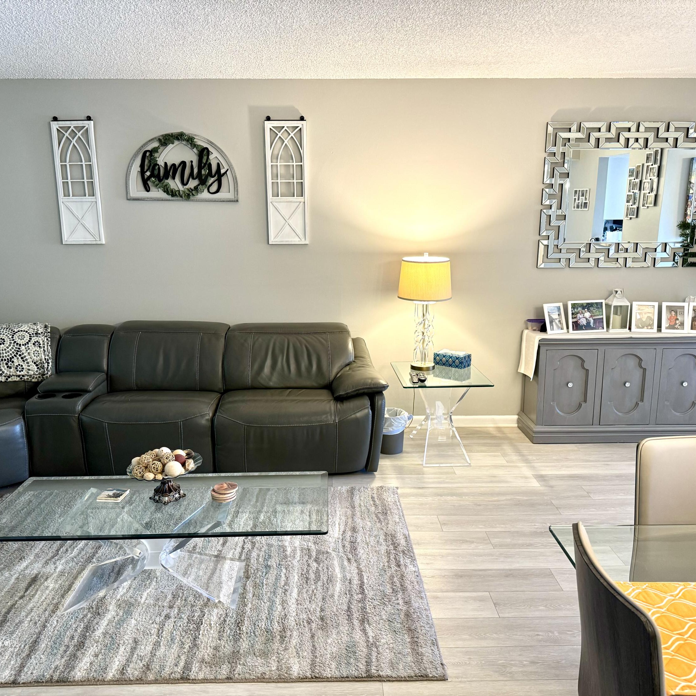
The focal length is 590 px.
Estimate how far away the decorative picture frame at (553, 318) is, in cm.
423.4
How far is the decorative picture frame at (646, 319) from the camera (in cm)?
425.4
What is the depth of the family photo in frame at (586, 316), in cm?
424.2
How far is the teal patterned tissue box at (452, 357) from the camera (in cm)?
393.9
